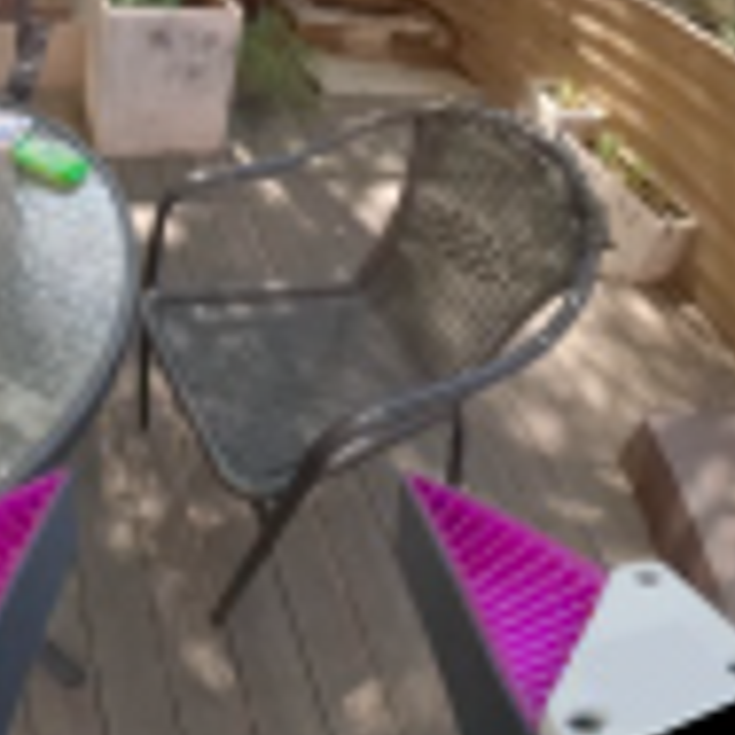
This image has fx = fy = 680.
Operator: Give a pixel on a white planter box, and its distance along the optical axis in centimeters.
Robot: (152, 58), 181 cm
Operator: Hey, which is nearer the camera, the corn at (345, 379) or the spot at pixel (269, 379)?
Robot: not in view
Operator: I'd like the distance from the camera to the black metal chair at (387, 285). [centimeters] No need to be exact. Digits only.
Robot: 121
Operator: Give the pixel coordinates of a wooden deck.
Robot: (238, 691)
Operator: In three-dimensional space, how far apart are the spot at pixel (684, 277) and the spot at pixel (191, 254)? [centimeters] No need to be exact. Digits only.
Robot: 178
